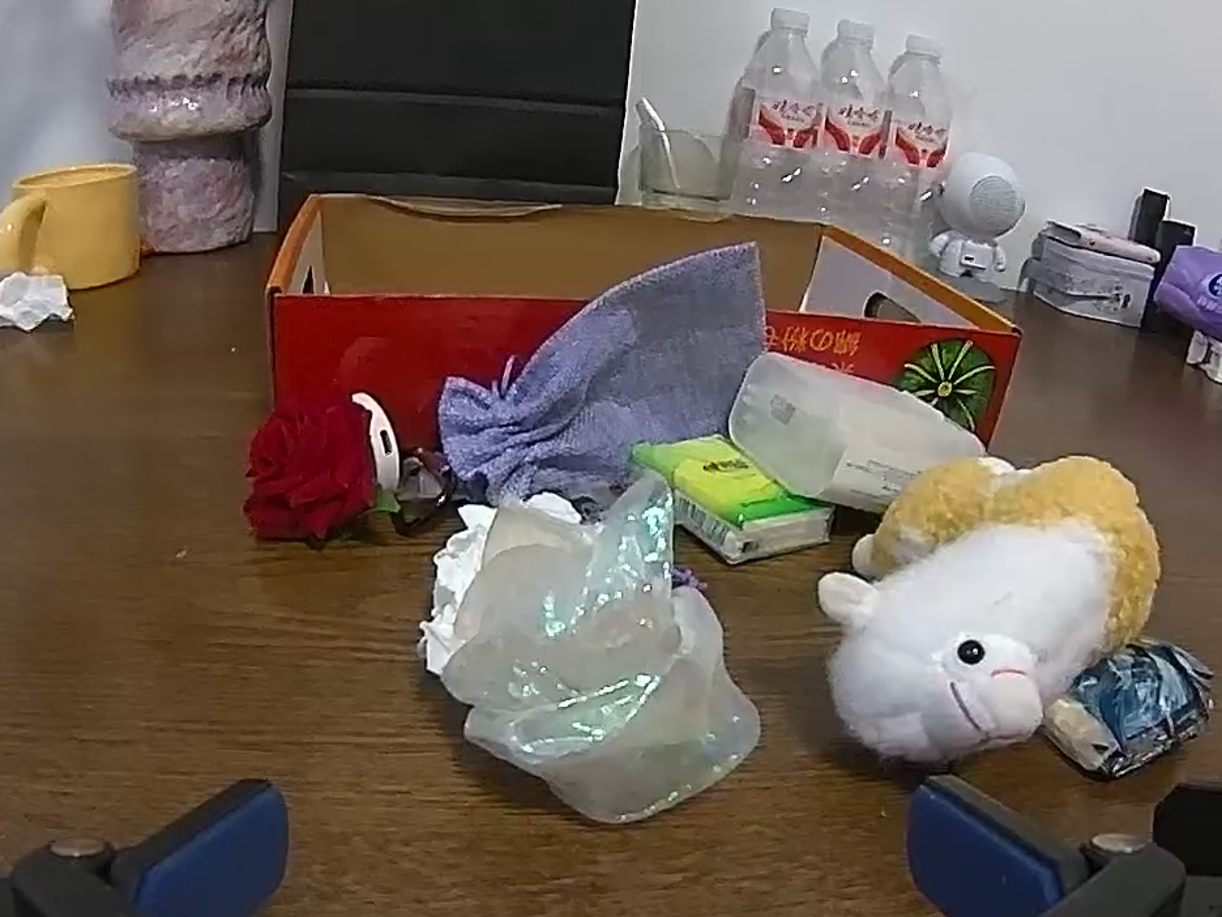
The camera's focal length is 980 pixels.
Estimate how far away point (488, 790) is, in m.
0.24
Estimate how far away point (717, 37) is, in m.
0.76
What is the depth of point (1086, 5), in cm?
76.1
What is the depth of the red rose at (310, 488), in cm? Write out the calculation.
Real size ≈ 4.4 cm
Opposite edges: (310, 409), (310, 538)
Size in the image = 538 - 409 = 129 px
Distance from the camera = focal length · real size / size in the image = 980 · 4.4 / 129 = 33.4 cm
